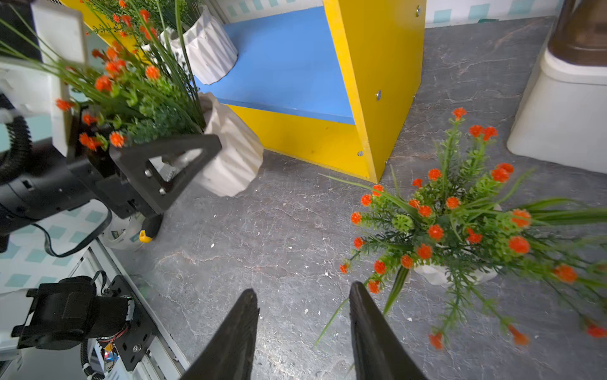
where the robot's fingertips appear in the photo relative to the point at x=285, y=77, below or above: below
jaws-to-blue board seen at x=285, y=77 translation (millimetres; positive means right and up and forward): (-22, 79, 284)
